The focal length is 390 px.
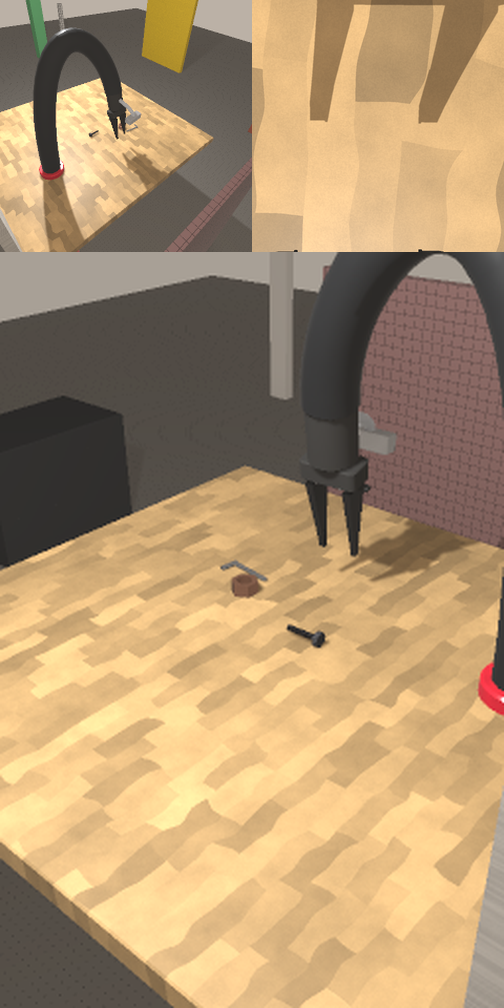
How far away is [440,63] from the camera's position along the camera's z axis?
16.9 cm

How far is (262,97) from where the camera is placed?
169mm

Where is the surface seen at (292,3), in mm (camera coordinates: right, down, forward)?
(-37, -53, 165)

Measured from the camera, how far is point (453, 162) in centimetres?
17.4

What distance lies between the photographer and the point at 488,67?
17.0 cm

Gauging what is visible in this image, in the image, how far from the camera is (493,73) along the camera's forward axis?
17.0cm

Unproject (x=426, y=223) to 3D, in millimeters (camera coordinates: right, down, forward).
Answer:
(22, 44, 177)

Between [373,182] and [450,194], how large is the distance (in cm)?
3.5

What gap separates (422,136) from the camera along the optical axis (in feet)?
0.57

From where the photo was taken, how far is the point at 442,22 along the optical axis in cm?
16.7

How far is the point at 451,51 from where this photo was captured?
0.17m

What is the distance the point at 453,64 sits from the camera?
6.68 inches

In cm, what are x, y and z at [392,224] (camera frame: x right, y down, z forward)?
(0.7, 4.5, 17.7)

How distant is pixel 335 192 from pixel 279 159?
0.03m
